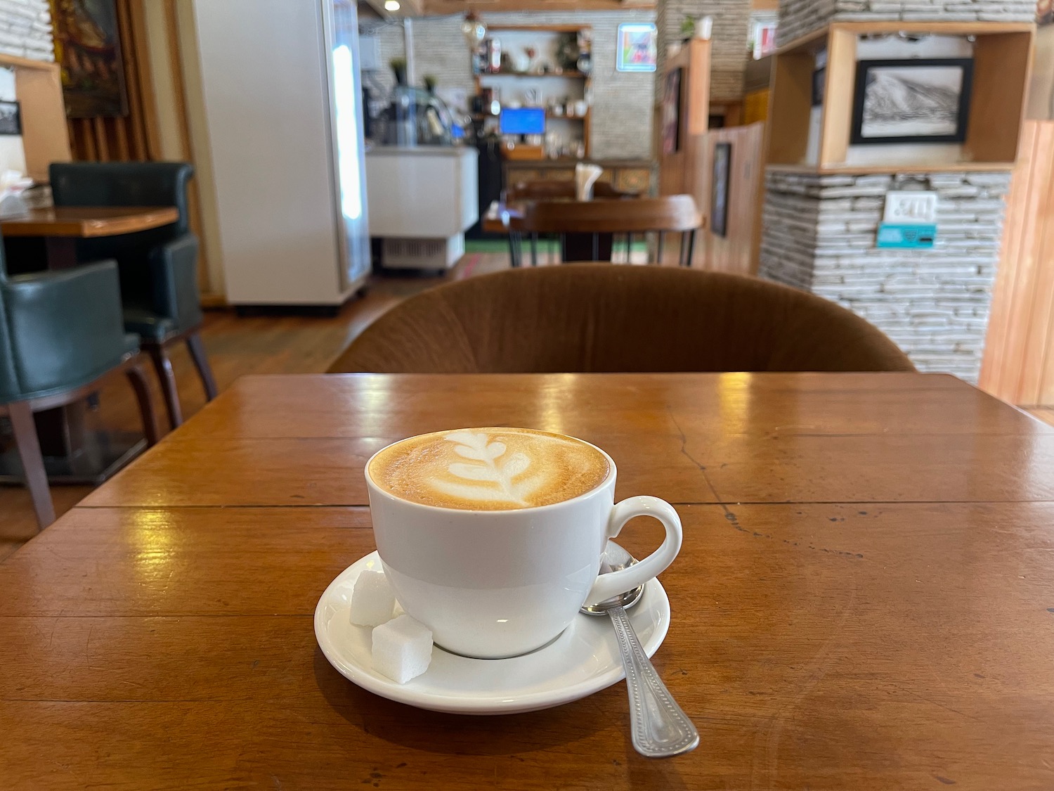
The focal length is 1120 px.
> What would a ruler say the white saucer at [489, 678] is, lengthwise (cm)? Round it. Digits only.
13
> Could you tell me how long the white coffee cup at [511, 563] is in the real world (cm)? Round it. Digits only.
12
